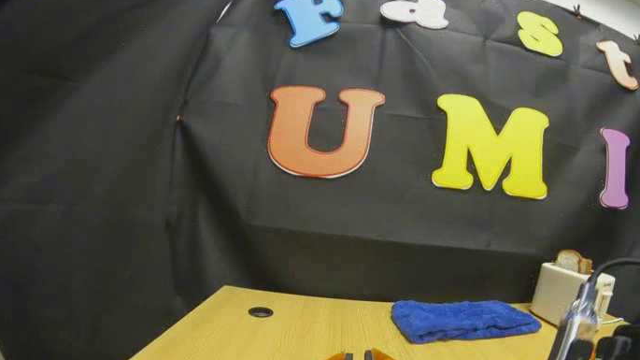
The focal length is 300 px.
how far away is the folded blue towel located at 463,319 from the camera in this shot 19.8 in
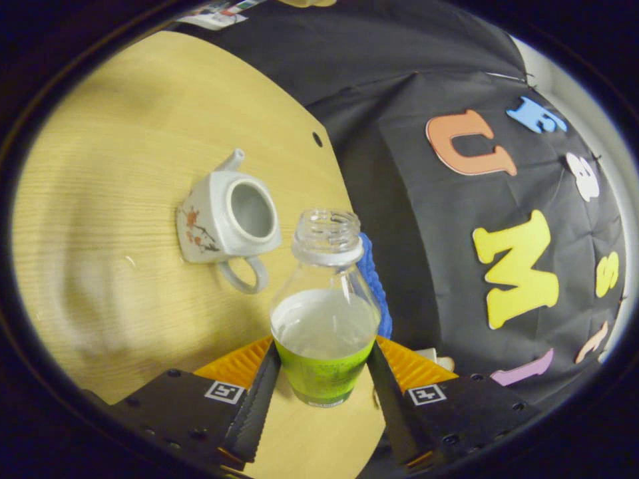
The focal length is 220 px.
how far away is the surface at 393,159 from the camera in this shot 27.9 in
